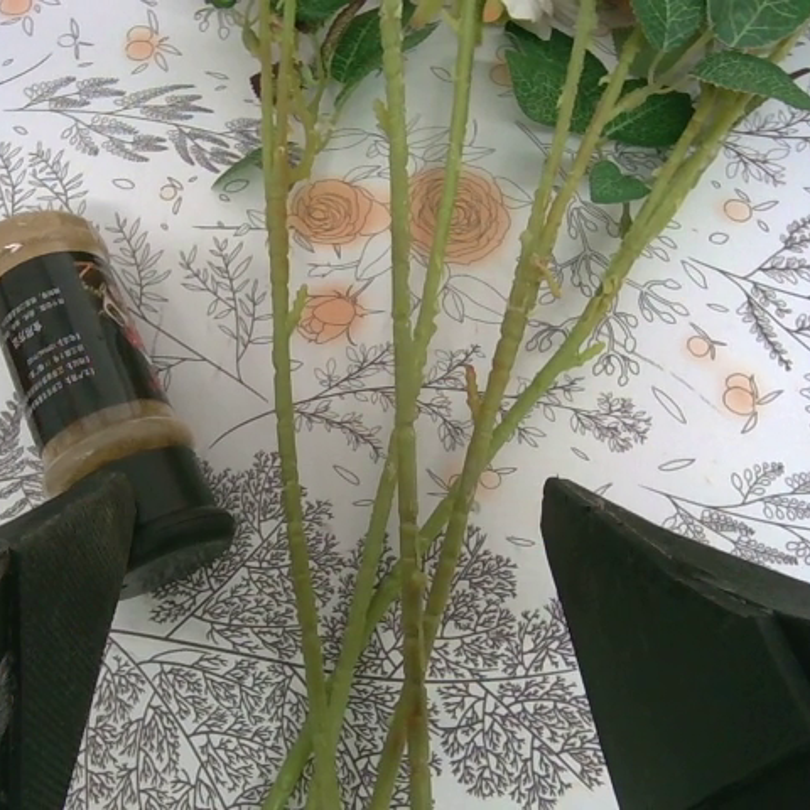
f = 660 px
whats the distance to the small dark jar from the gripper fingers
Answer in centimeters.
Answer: Looks like 6.8 centimetres.
